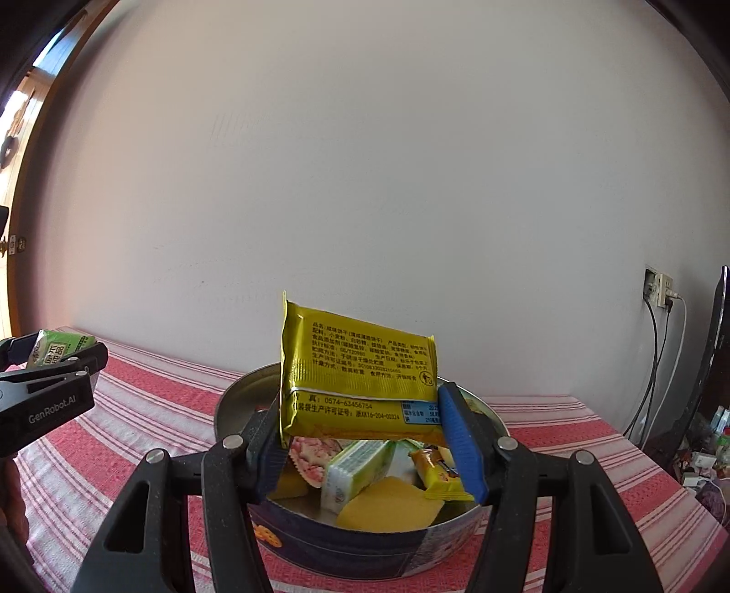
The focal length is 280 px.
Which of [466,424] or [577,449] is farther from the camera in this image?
[577,449]

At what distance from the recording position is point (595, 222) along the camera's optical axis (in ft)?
1.248

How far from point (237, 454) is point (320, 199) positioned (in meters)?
0.372

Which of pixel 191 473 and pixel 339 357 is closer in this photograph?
pixel 191 473

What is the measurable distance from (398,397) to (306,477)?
131 millimetres

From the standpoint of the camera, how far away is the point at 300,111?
34.6 centimetres

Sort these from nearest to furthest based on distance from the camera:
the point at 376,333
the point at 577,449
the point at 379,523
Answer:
the point at 376,333, the point at 379,523, the point at 577,449

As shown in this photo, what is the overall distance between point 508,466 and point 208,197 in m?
0.485

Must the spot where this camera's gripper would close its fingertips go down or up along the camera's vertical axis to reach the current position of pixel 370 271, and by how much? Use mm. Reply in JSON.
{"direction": "up", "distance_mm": 96}

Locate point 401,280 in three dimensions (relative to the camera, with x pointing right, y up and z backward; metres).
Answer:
(0.050, 0.047, -0.403)

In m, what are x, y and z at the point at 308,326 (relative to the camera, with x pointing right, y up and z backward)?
(-0.022, -0.005, -0.104)

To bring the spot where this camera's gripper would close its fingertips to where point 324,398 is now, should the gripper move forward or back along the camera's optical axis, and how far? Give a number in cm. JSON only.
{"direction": "back", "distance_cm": 3.7}

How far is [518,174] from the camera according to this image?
36.6 cm

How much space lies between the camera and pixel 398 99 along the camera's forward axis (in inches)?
13.44

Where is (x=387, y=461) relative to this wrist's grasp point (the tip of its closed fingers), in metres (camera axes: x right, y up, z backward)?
(0.016, -0.085, -0.079)

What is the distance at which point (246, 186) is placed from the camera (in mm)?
371

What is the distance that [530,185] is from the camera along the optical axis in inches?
14.55

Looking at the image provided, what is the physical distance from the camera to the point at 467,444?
0.079 metres

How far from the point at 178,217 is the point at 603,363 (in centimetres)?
88.1

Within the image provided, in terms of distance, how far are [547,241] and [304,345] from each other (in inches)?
17.91

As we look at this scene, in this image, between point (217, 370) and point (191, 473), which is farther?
point (217, 370)

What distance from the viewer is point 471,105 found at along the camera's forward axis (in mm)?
340

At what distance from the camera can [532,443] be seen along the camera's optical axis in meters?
0.301

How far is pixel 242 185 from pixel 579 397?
2.482 ft

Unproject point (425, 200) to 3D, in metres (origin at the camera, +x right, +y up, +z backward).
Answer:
(0.084, 0.164, -0.379)

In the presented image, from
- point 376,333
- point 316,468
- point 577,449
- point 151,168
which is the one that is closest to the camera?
point 376,333

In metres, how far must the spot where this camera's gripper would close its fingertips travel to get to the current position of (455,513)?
0.141
